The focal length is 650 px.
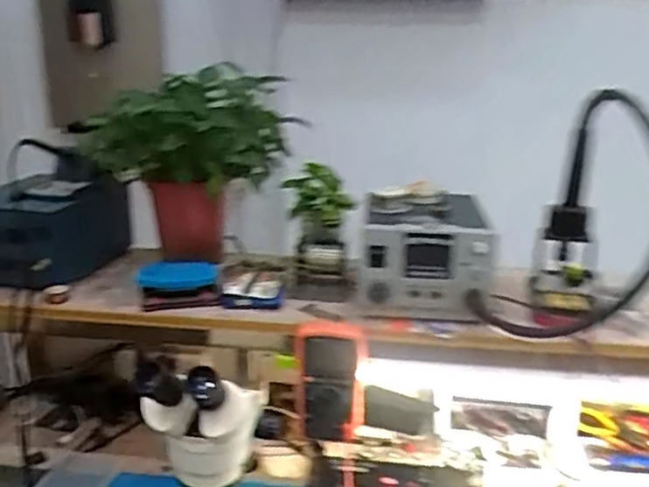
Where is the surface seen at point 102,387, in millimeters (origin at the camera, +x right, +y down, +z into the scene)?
(-444, 288, 1304)

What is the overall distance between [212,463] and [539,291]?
0.556m

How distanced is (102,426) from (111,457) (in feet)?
0.350

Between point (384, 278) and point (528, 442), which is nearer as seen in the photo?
point (384, 278)

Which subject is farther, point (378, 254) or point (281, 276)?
point (281, 276)

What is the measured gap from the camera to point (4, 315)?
3.244ft

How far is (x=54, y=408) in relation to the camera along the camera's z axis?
124.0 centimetres

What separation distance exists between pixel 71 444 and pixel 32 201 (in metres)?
0.461

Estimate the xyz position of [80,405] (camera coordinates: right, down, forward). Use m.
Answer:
(-0.469, 0.311, 1.247)

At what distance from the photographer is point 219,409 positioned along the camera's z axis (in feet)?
2.540

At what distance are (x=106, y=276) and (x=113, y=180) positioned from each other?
162 millimetres

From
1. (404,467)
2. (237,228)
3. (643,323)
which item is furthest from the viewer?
(237,228)

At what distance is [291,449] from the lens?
1.100 metres

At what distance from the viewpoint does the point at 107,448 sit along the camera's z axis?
1.148 m

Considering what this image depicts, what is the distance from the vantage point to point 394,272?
92.3cm

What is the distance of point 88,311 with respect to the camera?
980mm

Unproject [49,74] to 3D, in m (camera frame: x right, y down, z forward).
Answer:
(-0.858, -0.528, 2.030)

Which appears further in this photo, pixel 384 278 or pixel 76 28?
pixel 76 28

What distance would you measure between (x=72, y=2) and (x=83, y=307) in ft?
3.302

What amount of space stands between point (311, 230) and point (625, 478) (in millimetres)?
651

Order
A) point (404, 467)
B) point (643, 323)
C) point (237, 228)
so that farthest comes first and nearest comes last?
point (237, 228) → point (404, 467) → point (643, 323)

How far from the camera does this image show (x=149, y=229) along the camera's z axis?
117.5 cm

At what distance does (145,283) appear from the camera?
3.386ft
